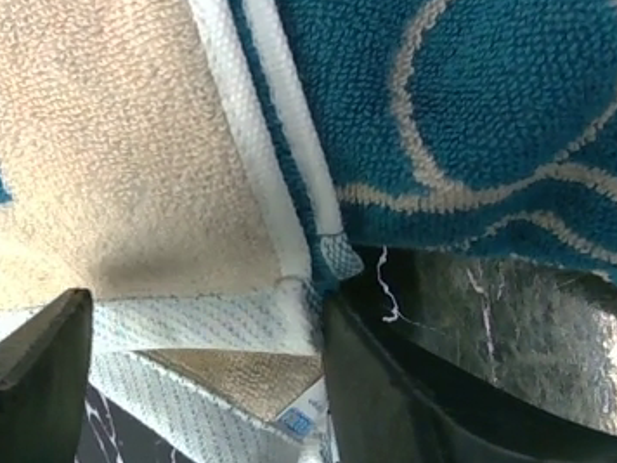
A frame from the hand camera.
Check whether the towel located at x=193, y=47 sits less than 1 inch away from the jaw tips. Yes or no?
No.
